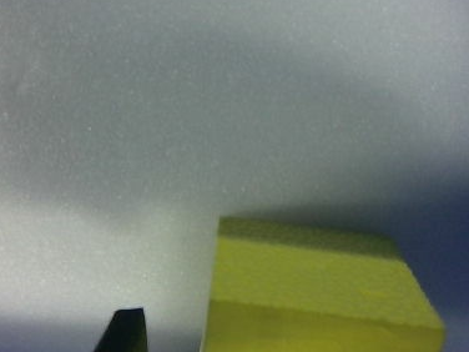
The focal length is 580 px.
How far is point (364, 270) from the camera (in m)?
0.178
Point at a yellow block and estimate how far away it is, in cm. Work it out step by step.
Location: (319, 325)
Edges: (208, 313), (442, 345)
Apparent size = √((442 − 208)² + (345 − 313)²) = 236 px
True size ≈ 6.2 cm
Depth = focal length × true size ÷ apparent size = 580 × 6.2 ÷ 236 = 15.2 cm
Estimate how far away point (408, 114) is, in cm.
19.7
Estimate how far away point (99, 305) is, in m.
0.202
